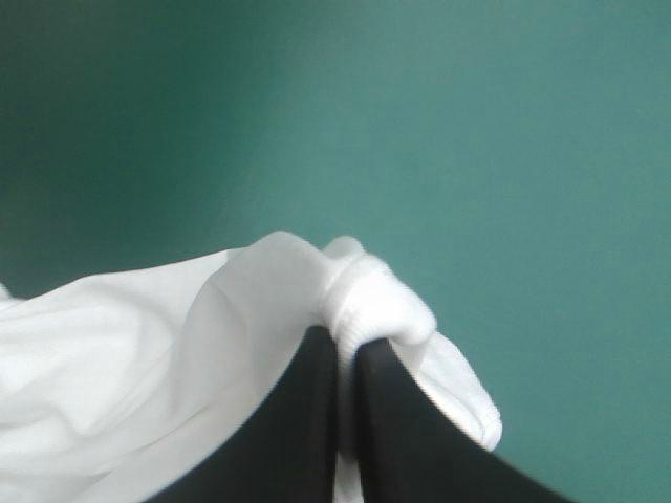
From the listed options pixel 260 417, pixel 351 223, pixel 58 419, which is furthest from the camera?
pixel 351 223

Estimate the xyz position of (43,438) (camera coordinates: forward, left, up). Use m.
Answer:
(0.230, 0.128, -0.093)

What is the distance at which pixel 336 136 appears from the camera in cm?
30.0

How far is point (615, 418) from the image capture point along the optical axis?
0.936 ft

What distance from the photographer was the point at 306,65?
0.306 m

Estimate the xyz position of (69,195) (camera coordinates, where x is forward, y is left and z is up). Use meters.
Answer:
(0.280, 0.142, 0.017)

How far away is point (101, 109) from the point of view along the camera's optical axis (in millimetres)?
290

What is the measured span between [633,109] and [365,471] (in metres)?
0.312

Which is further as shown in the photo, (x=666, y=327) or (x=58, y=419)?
(x=666, y=327)

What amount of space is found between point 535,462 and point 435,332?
0.085 metres

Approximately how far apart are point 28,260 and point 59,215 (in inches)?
1.08

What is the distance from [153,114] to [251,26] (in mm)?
77

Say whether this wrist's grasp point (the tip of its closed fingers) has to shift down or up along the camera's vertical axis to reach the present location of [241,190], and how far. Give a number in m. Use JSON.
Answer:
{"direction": "up", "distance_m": 0.053}

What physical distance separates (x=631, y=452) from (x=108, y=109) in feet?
1.124

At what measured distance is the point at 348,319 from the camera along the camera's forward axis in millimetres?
108

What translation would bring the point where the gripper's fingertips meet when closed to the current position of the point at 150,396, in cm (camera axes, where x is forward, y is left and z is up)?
(11.8, 8.6, -4.6)

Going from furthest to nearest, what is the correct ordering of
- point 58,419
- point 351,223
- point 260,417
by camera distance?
1. point 351,223
2. point 58,419
3. point 260,417

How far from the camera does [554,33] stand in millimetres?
323

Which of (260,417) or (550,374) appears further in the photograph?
(550,374)

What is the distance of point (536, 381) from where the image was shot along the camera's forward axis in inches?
11.22

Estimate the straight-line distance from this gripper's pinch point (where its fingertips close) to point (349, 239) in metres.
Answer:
0.169

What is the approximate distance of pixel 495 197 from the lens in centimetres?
30.1

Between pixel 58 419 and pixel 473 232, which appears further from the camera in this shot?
pixel 473 232

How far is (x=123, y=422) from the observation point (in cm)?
23.6

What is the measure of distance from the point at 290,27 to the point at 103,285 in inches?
7.06

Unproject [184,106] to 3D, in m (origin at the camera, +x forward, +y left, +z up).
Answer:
(0.295, 0.086, 0.069)

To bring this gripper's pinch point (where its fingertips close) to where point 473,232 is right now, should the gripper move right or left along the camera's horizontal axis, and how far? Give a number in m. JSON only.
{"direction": "right", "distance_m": 0.078}
